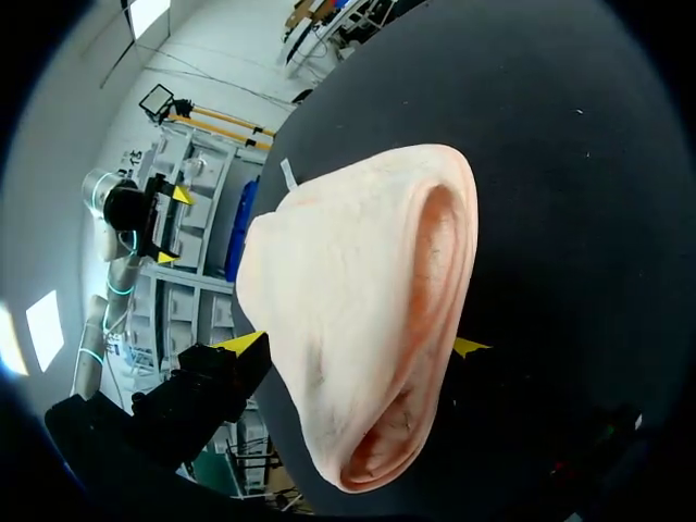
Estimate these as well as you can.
Input: Give the depth of the spot at pixel (213, 232) relative to the camera. Measure in cm. Answer in JSON.
Output: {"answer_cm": 179}
Input: The spot at pixel (171, 313): more than 300 centimetres from the lens or not? Answer in JSON.
Output: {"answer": false}
Input: The spot at pixel (388, 90) nearer to the lens than the spot at pixel (247, 139)? Answer in JSON.
Output: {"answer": true}
Input: Is the distance from the camera to the spot at pixel (282, 188) greater than the distance to the spot at pixel (357, 124)? Answer in JSON.
Output: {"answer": true}
Input: Give the depth of the spot at pixel (373, 89) relative to the camera. Measure in cm. Answer in JSON.
Output: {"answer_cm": 21}
Input: Using depth, how far is the spot at pixel (282, 188) from the spot at pixel (388, 90) (cm)? Answer in JSON.
Output: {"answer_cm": 30}
